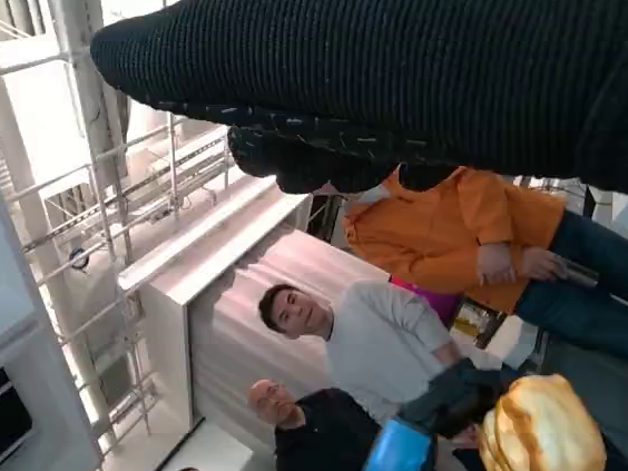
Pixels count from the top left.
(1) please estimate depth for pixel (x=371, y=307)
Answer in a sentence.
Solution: It's roughly 135.9 cm from the lens.
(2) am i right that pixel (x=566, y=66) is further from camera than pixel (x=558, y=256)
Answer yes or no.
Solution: No.
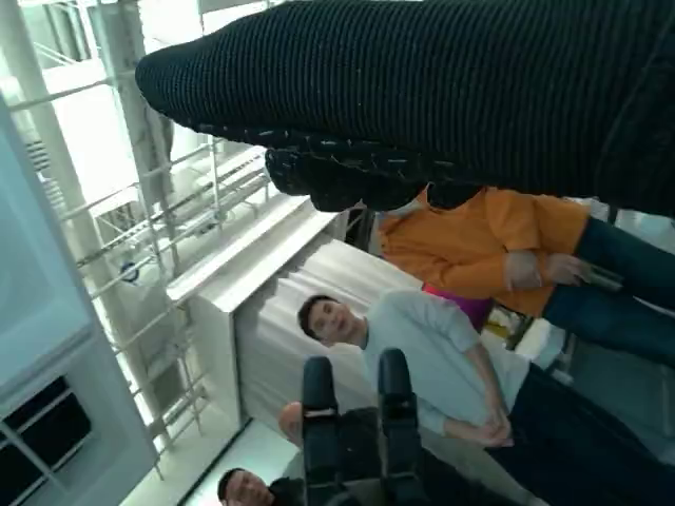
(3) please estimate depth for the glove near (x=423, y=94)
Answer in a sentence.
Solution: It's roughly 7.2 cm from the lens.
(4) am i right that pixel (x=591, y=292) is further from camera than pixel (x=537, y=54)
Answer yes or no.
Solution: Yes.
